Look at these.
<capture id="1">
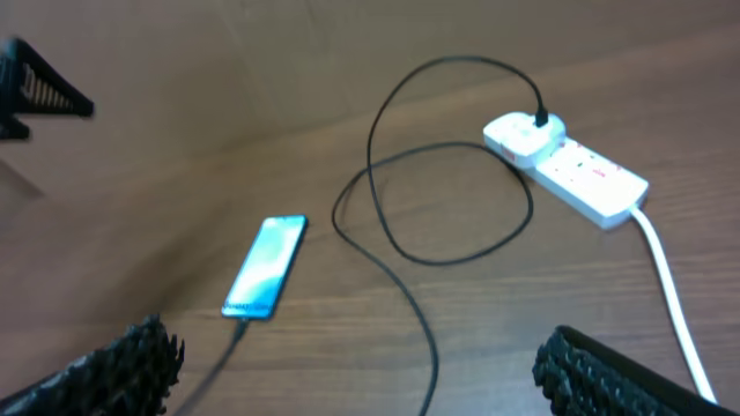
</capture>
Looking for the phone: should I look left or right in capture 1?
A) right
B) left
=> B
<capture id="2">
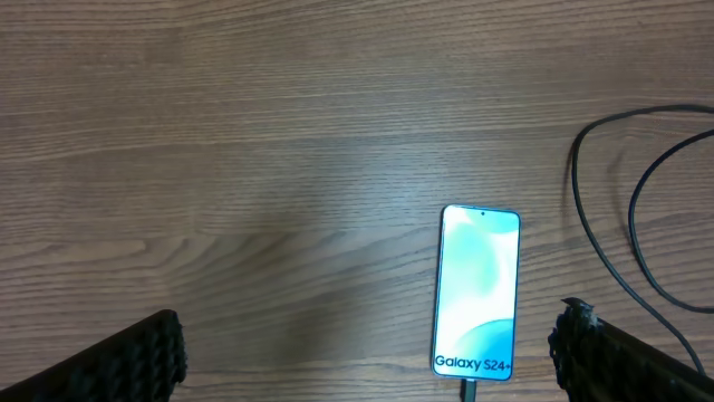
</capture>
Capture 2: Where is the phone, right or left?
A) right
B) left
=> A
